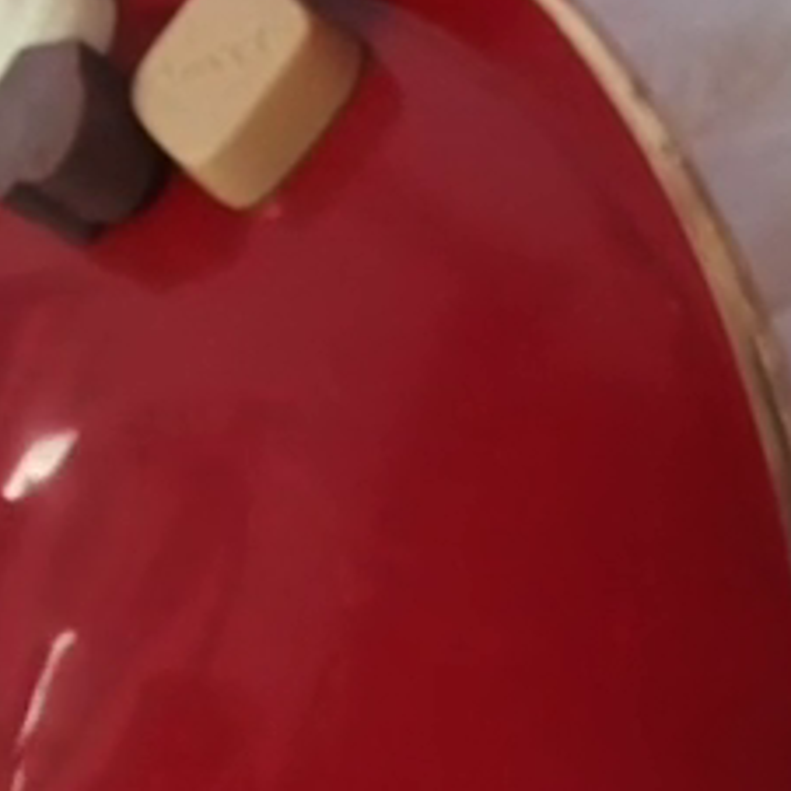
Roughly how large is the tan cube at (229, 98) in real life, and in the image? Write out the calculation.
Physical size ≈ 2.5 cm
Opposite edges: (178, 164), (306, 2)
Size in pixels = √((306 - 178)² + (164 - 2)²) = 206 px
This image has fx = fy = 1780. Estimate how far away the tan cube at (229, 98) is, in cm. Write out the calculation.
Depth = focal length × physical size / size in pixels = 1780 × 2.5 / 206 = 21.6 cm
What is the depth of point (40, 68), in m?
0.228
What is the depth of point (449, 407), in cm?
18.6
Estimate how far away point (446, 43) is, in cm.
20.2
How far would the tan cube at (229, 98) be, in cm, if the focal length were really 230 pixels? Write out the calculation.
Depth = focal length × physical size / size in pixels = 230 × 2.5 / 206 = 2.8 cm
